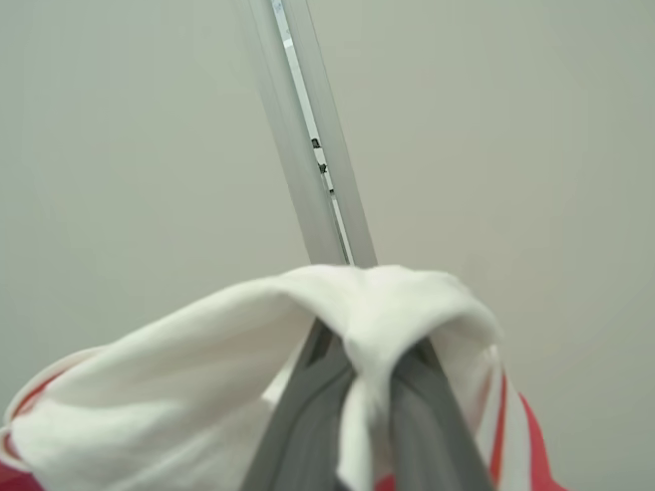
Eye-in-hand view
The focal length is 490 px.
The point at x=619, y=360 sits 459 millimetres from the camera.
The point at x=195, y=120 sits 567 millimetres from the camera.
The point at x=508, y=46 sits 448 millimetres from the camera.
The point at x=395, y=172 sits 501 millimetres from the camera.
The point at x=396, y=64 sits 483 millimetres from the camera.
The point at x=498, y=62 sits 453 millimetres from the camera.
